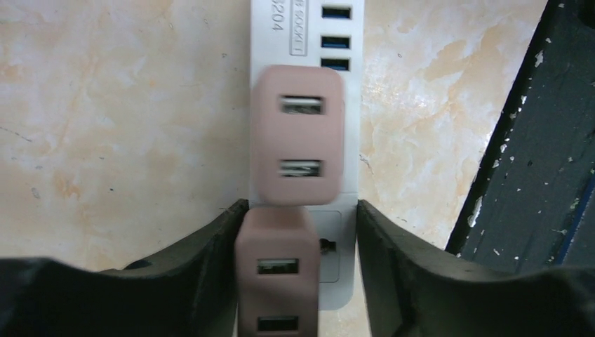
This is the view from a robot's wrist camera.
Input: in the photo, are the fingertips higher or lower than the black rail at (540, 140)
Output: Lower
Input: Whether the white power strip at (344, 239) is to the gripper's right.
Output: Yep
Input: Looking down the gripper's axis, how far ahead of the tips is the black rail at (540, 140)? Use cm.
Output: 4.5 centimeters
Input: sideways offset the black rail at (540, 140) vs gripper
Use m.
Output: Right by 0.140 meters
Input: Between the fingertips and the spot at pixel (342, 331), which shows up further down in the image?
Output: The spot at pixel (342, 331)
